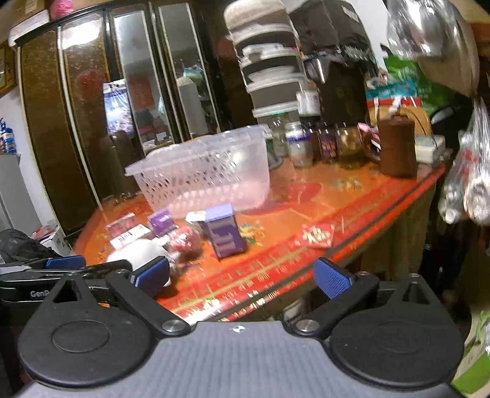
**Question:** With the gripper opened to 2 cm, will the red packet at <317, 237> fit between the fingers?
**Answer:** No.

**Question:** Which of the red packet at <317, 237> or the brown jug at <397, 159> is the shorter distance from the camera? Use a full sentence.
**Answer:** When the red packet at <317, 237> and the brown jug at <397, 159> are compared by distance to the camera, the closer is the red packet.

